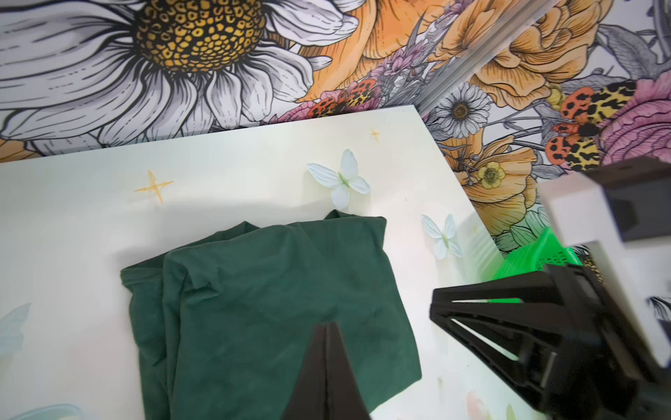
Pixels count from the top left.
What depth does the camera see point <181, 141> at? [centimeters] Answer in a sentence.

Point <181, 141> has a depth from the camera of 27.8 centimeters.

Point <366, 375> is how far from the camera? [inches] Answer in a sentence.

From the lens, point <366, 375> is about 11.1 inches away.

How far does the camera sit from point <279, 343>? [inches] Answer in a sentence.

The z-distance from the camera to point <279, 343> is 9.7 inches.

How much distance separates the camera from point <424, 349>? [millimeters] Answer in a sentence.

The distance between the lens and point <424, 349> is 345 millimeters.

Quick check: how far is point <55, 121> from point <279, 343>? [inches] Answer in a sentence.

Taking depth into account, point <55, 121> and point <279, 343> are 10.9 inches apart.

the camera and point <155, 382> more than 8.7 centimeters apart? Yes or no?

Yes

